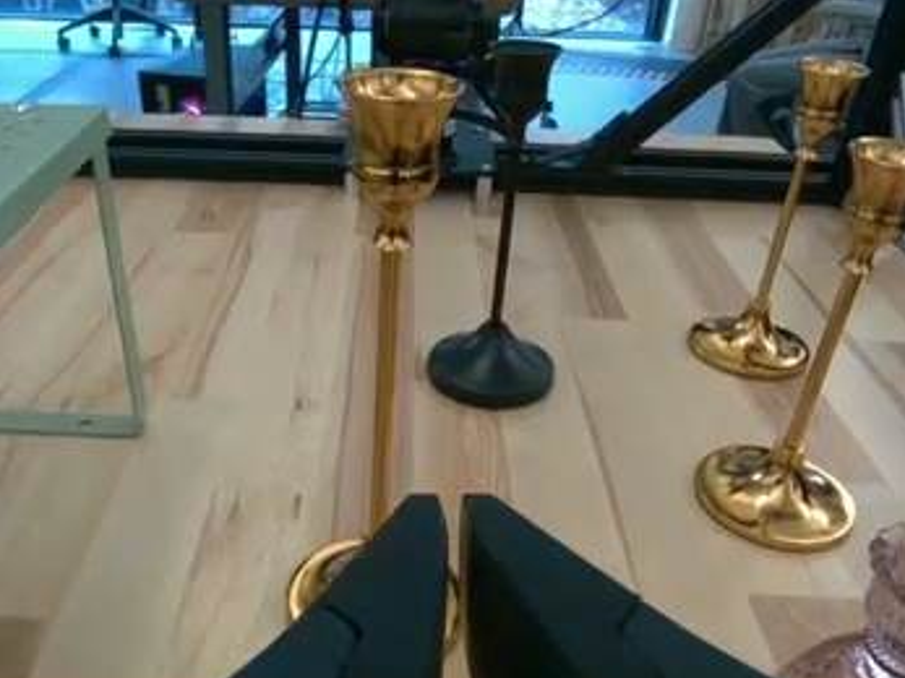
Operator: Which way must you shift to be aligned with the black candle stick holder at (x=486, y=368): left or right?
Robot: Right
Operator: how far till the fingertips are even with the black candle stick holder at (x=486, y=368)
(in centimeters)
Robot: 33.4 centimeters
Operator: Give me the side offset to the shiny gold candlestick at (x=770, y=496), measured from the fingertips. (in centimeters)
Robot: Right by 16.3 centimeters
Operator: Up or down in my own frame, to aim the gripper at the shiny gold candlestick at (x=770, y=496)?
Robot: Down
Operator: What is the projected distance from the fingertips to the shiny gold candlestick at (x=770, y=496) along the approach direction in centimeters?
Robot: 23.8 centimeters
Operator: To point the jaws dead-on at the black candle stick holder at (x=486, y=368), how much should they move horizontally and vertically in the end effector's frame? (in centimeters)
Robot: Right by 4.6 centimeters, then down by 8.7 centimeters
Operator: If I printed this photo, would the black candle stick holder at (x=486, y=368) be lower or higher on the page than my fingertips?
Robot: Higher
